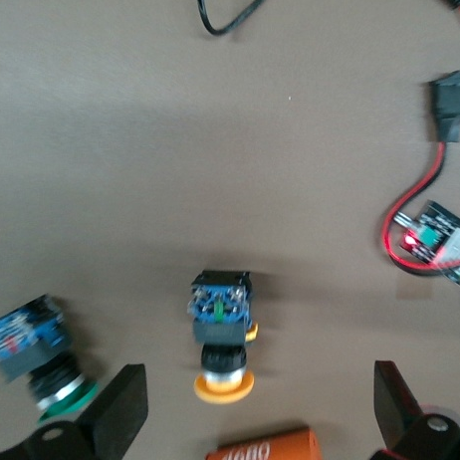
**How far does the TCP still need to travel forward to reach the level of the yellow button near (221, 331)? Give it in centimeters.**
About 7.1 cm.

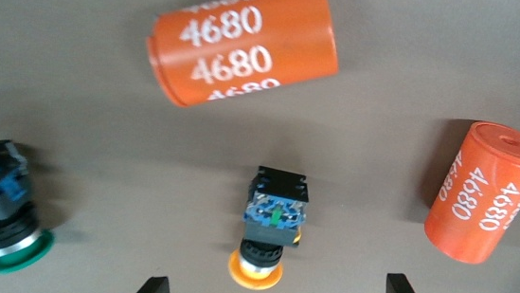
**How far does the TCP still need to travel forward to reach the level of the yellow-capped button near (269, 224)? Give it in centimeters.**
About 6.4 cm.

